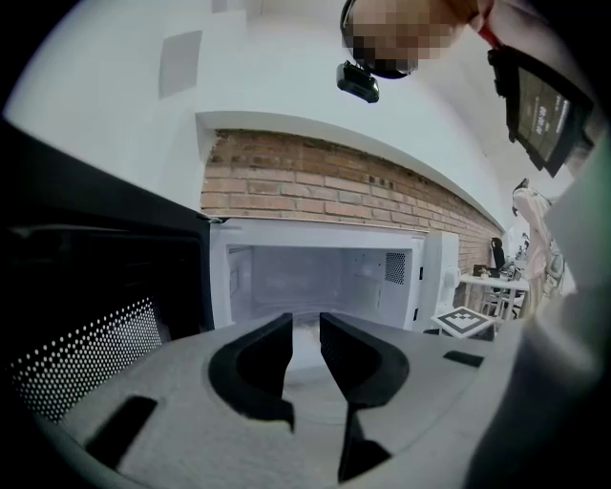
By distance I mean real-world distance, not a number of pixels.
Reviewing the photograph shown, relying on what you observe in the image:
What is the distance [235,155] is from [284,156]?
0.202m

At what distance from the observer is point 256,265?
41.4cm

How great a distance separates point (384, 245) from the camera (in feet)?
0.644

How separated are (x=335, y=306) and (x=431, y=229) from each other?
2.771 feet

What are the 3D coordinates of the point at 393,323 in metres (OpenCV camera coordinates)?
(0.171, 0.155, 0.234)

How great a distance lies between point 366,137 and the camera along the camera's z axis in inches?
18.64

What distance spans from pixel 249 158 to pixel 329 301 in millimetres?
622

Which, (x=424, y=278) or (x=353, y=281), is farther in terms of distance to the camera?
(x=353, y=281)

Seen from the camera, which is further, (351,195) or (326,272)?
(351,195)

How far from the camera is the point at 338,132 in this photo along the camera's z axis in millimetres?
469

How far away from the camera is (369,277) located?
32.3 centimetres

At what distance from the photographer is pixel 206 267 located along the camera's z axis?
0.129 metres

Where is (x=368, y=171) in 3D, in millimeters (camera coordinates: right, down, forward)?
(307, -362, 639)

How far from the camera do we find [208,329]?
5.00 inches

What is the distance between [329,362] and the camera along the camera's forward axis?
8.9 centimetres

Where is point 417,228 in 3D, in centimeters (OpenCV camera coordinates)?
(65.7, -9.1, 72.3)

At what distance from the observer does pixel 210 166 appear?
0.463 metres

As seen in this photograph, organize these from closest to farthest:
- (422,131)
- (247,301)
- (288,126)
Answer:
(247,301) < (288,126) < (422,131)

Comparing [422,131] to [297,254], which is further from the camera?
[422,131]

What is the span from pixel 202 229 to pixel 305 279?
37.5 centimetres

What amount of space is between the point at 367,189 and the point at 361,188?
0.033 meters

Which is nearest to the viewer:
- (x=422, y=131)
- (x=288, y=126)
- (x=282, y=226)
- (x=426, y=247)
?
(x=282, y=226)

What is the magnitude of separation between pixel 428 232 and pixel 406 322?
0.554ft
